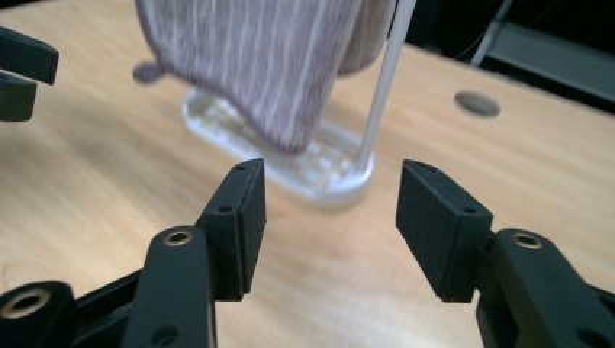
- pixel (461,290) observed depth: 78 millimetres
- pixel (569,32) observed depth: 1470 millimetres
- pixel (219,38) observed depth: 177 millimetres
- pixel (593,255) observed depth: 220 millimetres
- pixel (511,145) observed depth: 301 millimetres
